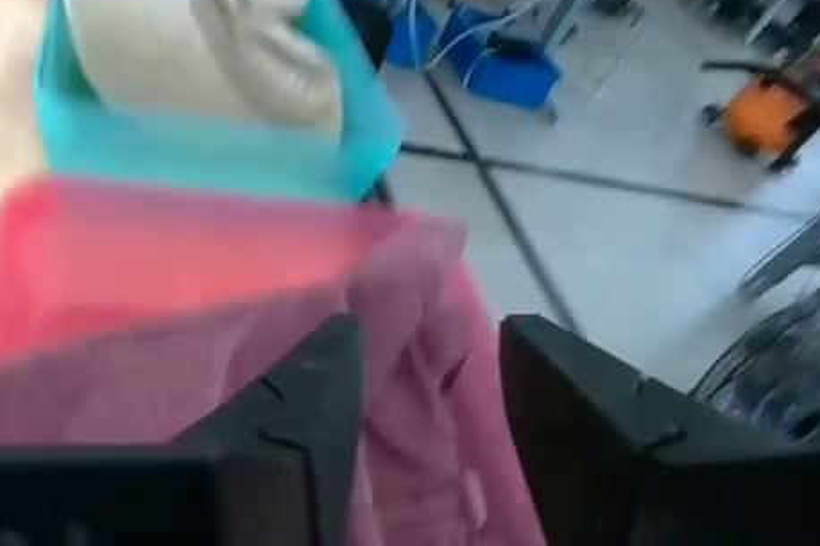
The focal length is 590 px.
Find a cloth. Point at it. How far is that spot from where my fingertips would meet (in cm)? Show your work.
Where the fingertips would meet: pixel (434, 329), depth ≈ 10.9 cm
Cloth: pixel (190, 51), depth ≈ 32.9 cm
Forward = object depth − fingertip depth = 32.9 − 10.9 = 22.0 cm
Right of the fingertips ≈ -11.6 cm
Down from the fingertips ≈ -11.9 cm
Total distance = √(forward² + right² + down²) = √(22.0² + (-11.6)² + (-11.9)²) = 27.6 cm
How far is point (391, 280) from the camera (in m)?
0.195
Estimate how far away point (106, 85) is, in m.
0.306
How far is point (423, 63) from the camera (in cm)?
248.7
